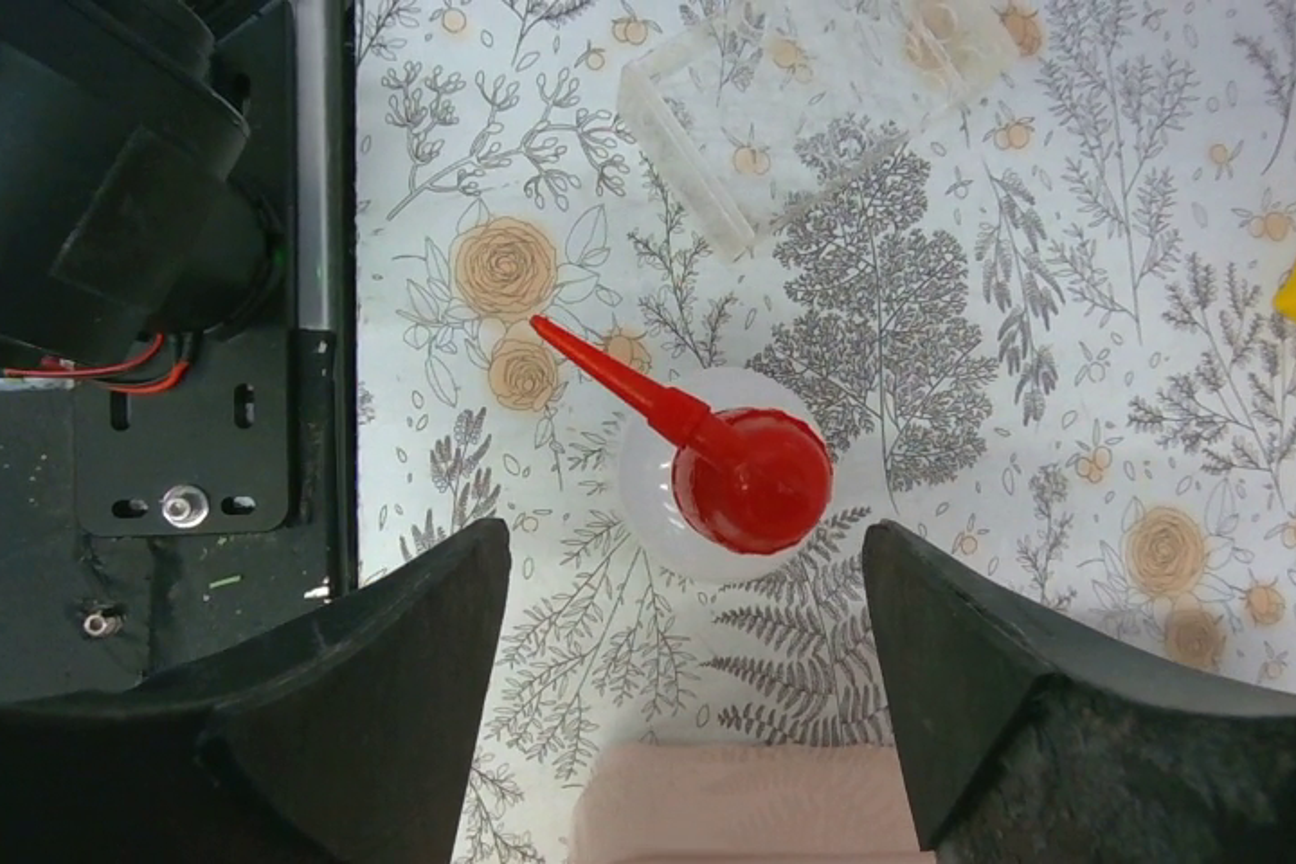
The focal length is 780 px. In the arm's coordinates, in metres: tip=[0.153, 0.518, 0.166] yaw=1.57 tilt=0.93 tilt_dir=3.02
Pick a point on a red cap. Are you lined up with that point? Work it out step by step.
Red cap: at (753, 459)
Going straight down, the gripper lands at: (657, 521)
Offset right in the image ≈ 0.016 m
Offset up in the image ≈ 0.015 m
Image right, in the arm's axes = (cos(yaw), sin(yaw)) = (cos(1.57), sin(1.57)) = (0.001, 1.000)
Image up, in the arm's axes = (-sin(yaw), cos(yaw)) = (-1.000, 0.001)
Move = offset right · image right + offset up · image up = 0.016 · (0.001, 1.000) + 0.015 · (-1.000, 0.001) = (-0.015, 0.016) m
New position = tip + move = (0.153, 0.518) + (-0.015, 0.016) = (0.138, 0.534) m
Distance to move = √((-0.015)² + 0.016²) = 0.022 m
Lined up (within 0.02 m)? 0.022 ≥ 0.02, so no
